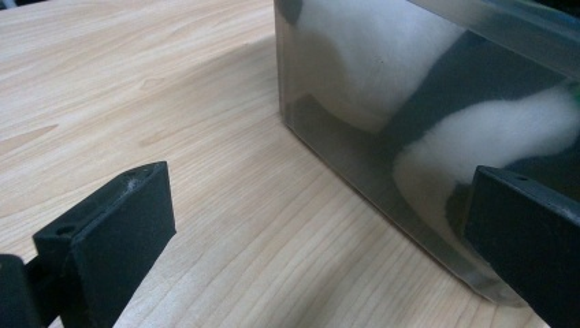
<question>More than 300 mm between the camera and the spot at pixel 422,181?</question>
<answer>Nope</answer>
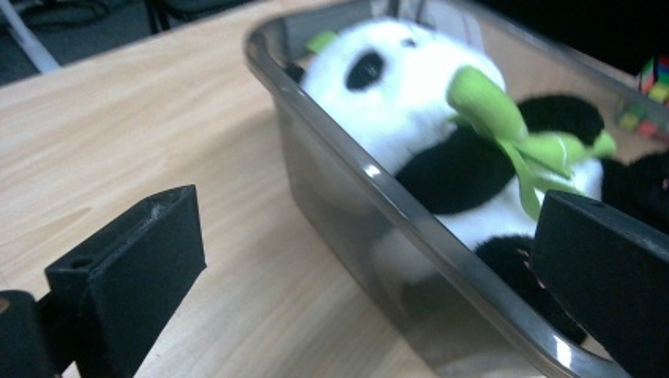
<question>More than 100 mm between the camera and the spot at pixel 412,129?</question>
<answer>Yep</answer>
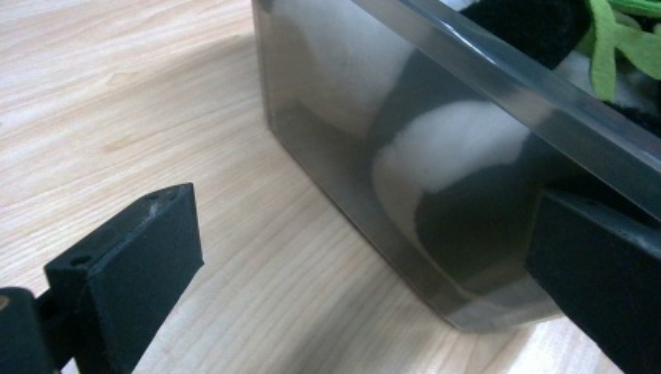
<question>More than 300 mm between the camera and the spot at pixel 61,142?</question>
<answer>Nope</answer>
